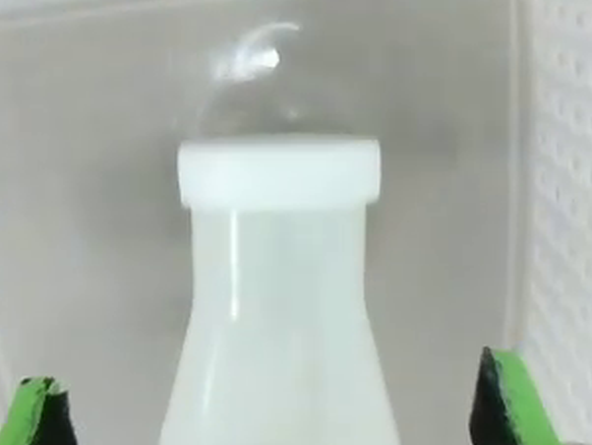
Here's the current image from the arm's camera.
| the spot at pixel (42,213) distance from viewpoint | 8.8 inches |
| the spot at pixel (258,432)/the spot at pixel (547,357) closer to camera | the spot at pixel (258,432) |
| distance between the spot at pixel (547,357) and the spot at pixel (42,213) | 6.6 inches |
| lens-to-spot at pixel (486,180) distance | 8.5 inches |
| nearest to cam (the spot at pixel (48,28)|the spot at pixel (113,369)) | the spot at pixel (48,28) |
| depth at the spot at pixel (474,233) | 8.7 inches |
